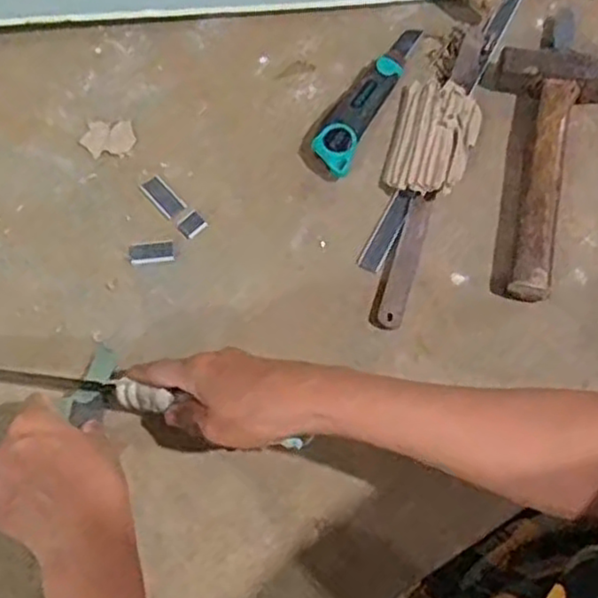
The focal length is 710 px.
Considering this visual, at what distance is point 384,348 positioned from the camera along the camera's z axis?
0.543 metres

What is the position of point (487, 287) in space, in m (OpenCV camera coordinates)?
(0.151, -0.009, 0.563)

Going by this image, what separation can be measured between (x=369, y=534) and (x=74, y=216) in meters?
0.344

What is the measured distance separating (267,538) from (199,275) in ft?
0.678

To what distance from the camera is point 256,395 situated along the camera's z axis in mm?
431

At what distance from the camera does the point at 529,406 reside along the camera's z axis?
1.330 feet

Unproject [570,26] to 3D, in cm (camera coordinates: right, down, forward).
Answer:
(26.1, -26.3, 66.5)

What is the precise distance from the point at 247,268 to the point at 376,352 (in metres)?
0.125

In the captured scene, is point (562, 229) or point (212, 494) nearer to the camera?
point (212, 494)

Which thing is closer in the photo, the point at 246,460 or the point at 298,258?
the point at 246,460

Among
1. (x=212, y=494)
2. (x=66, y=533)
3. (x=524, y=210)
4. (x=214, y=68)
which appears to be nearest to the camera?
(x=66, y=533)

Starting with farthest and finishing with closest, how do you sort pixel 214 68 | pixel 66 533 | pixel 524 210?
pixel 214 68 > pixel 524 210 > pixel 66 533

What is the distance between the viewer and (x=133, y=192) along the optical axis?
23.84 inches

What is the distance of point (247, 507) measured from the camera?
507mm

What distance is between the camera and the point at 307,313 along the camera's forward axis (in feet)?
1.839

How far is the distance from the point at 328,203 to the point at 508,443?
0.272 m

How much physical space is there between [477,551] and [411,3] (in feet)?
1.630

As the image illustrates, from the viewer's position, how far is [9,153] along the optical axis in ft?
2.040

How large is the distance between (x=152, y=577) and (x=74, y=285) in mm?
227

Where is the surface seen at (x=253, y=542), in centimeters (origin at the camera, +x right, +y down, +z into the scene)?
(-3.1, 16.7, 49.8)

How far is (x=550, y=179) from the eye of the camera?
0.570 metres

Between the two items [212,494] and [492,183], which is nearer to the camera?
[212,494]

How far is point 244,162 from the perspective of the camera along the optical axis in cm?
62.0
